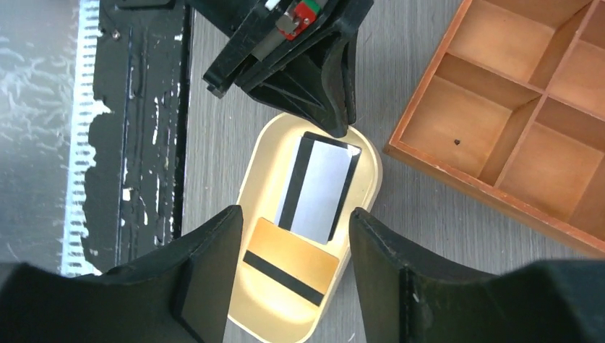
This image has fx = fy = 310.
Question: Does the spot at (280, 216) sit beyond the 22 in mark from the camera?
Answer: No.

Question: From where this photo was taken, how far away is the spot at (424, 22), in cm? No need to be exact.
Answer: The spot at (424, 22) sits about 31 cm away.

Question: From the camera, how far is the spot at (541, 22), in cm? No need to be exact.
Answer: The spot at (541, 22) sits about 29 cm away.

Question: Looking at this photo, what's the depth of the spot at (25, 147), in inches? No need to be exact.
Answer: Its depth is about 14 in.

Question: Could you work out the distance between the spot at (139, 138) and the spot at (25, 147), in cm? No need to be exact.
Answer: My estimate is 14 cm.

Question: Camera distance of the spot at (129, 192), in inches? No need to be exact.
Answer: Its depth is about 13 in.

